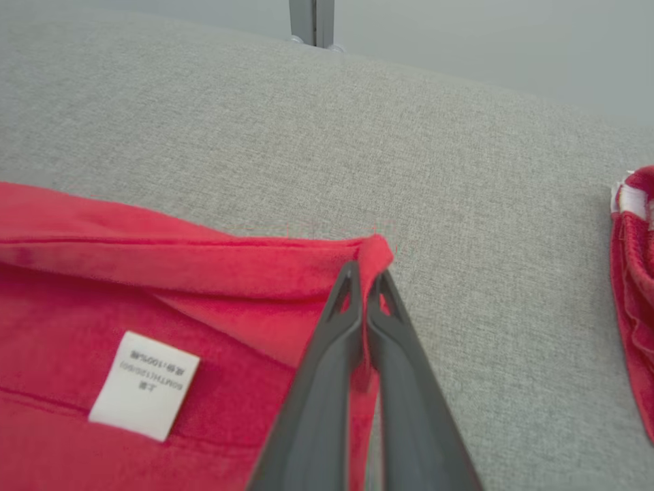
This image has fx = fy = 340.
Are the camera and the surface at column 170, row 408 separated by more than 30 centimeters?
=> No
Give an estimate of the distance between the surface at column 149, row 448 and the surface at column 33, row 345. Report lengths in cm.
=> 6.7
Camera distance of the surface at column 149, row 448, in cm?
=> 11.6
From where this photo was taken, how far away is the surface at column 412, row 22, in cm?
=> 51.1
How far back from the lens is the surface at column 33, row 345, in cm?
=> 13.7
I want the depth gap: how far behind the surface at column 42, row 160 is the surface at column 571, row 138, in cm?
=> 4.4
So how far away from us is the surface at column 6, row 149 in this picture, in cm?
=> 20.0
